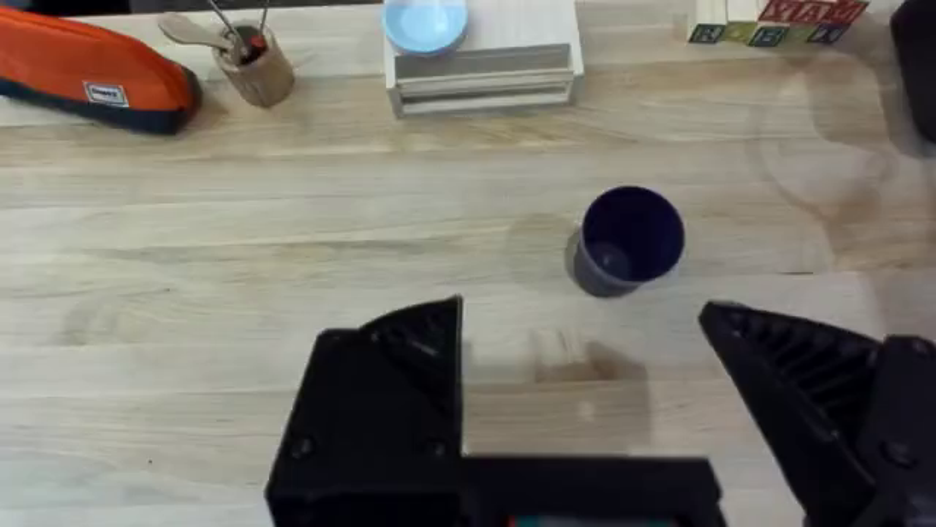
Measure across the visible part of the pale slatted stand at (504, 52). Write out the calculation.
Physical size ≈ 18.2 cm
Edge pixels: (385, 62), (579, 47)
Apparent size = sqrt((579 - 385)^2 + (62 - 47)^2) = 195 px
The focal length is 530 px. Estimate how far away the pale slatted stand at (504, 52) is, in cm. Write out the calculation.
Depth = focal length * physical size / apparent size = 530 * 18.2 / 195 = 49.5 cm
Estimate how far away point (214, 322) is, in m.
0.494
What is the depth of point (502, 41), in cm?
50.2
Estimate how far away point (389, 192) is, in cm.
52.3
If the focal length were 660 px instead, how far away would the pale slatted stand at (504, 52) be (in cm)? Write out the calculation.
Depth = focal length * physical size / apparent size = 660 * 18.2 / 195 = 61.6 cm
